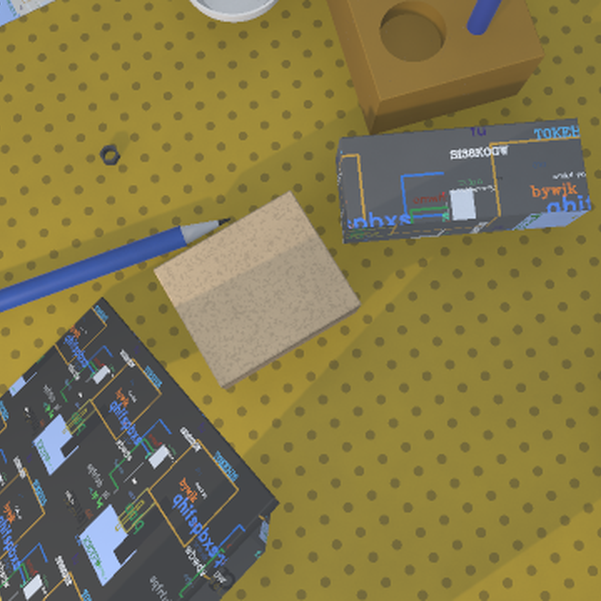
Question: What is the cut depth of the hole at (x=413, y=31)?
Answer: Approx. 1.3 cm.

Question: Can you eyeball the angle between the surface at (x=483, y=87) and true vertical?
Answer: Approx. 0 deg.

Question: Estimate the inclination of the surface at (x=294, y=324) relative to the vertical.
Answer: Approx. 90 deg.

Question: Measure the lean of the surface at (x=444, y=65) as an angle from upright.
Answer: Approx. 90 deg.

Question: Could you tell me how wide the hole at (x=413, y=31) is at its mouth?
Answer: Approx. 3.4 cm.

